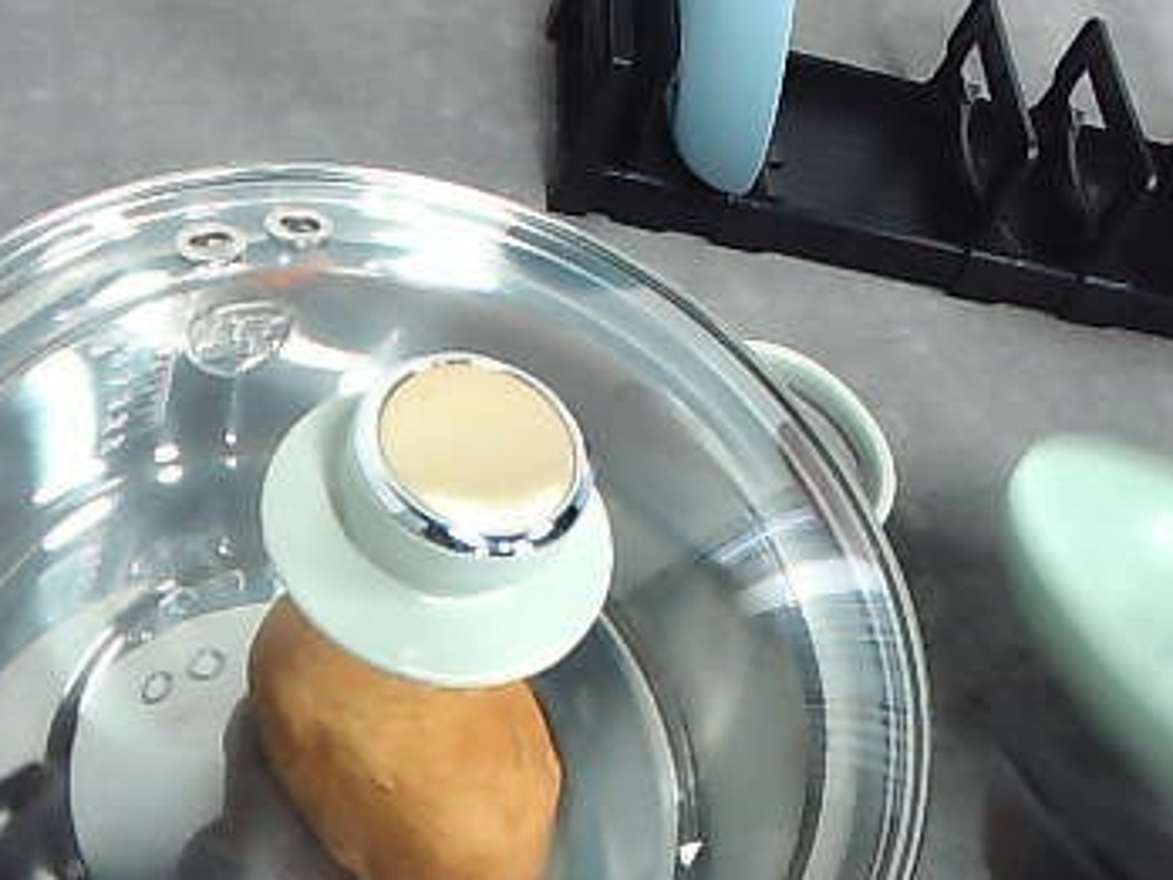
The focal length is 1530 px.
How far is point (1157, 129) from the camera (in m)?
0.798
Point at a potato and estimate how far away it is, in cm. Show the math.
Position in the image: (426, 783)
Endpoints: (262, 732), (551, 834)
Span in the image = √((551 − 262)² + (834 − 732)²) = 306 px
Physical span ≈ 7.4 cm
Distance = focal length × physical span ÷ span in the image = 1530 × 7.4 ÷ 306 = 37.0 cm
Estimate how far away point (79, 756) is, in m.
0.391
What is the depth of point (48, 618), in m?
0.394
